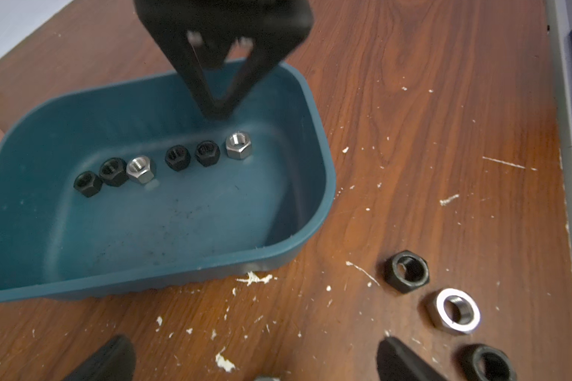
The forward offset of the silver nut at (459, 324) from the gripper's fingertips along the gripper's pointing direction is 0.05m.
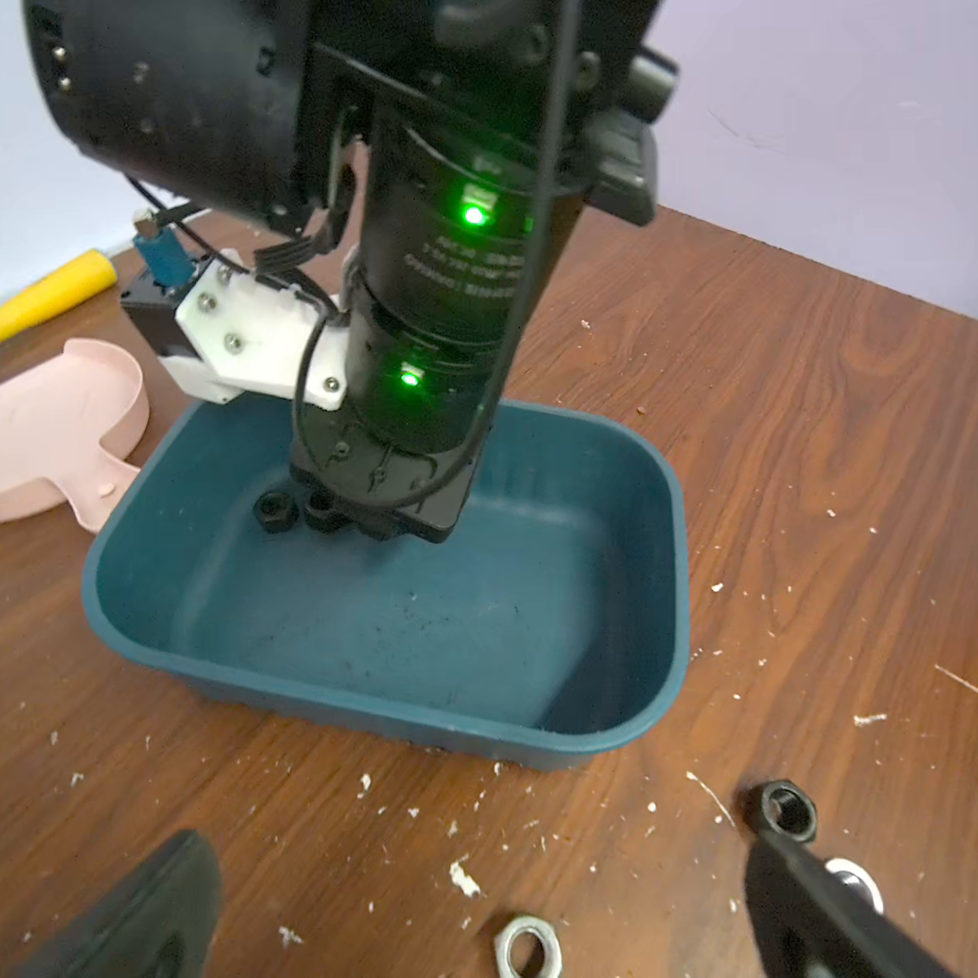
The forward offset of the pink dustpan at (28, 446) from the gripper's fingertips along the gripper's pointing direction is 0.27m.
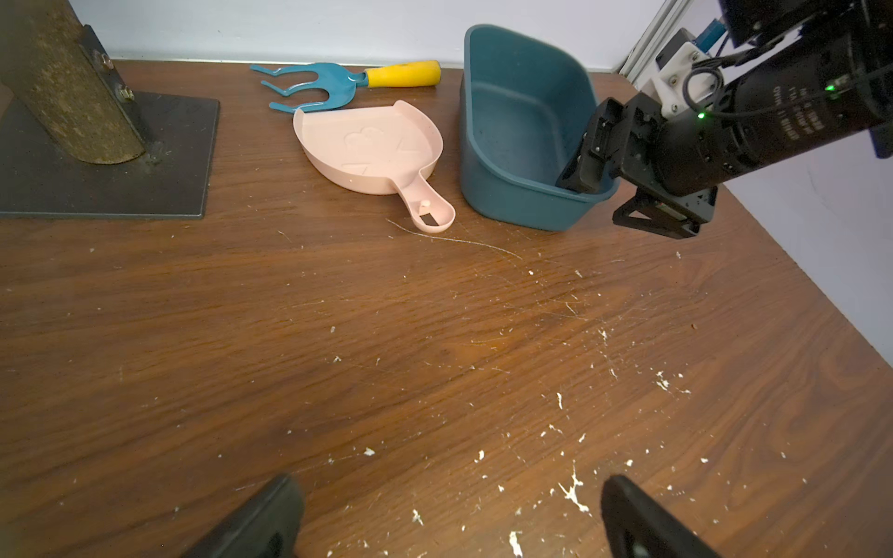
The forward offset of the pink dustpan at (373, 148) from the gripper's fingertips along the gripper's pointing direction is 0.32m.
